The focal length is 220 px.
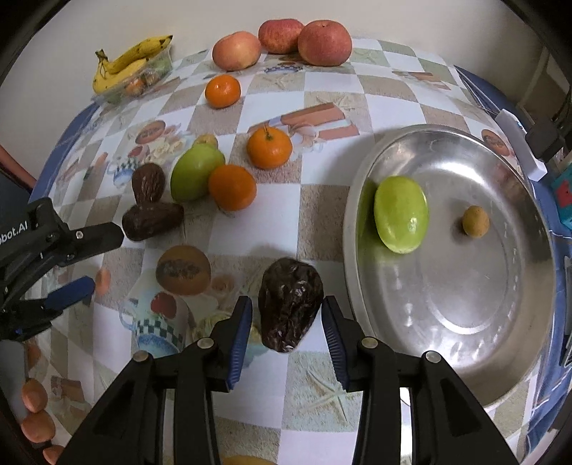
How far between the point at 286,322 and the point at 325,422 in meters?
0.088

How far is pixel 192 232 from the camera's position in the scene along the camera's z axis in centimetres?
16.8

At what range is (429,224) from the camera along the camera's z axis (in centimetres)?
14.7

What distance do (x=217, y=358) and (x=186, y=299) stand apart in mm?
96

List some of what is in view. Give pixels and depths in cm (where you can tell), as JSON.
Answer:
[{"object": "small yellow fruit", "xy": [476, 221]}, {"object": "green mango", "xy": [401, 214], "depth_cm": 11.9}, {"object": "metal bowl", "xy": [465, 308], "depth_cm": 12.4}, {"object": "orange", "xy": [222, 91], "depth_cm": 18.3}, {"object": "dark brown avocado", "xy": [290, 304], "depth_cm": 10.7}]

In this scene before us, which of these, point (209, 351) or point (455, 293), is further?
point (455, 293)

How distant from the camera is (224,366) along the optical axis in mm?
67

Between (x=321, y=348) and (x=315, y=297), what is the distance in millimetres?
45

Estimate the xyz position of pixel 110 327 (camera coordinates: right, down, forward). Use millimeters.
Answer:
(-166, 78, 149)

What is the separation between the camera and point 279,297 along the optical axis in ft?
0.356

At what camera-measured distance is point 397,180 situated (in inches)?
4.98

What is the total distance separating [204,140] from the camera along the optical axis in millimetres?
173

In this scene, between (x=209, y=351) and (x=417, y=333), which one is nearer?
(x=209, y=351)

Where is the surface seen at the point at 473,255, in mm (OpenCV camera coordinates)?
(160, 8, 135)

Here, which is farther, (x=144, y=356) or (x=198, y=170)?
(x=198, y=170)

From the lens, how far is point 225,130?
0.200 metres

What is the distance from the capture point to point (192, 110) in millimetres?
220

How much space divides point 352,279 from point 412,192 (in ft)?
0.227
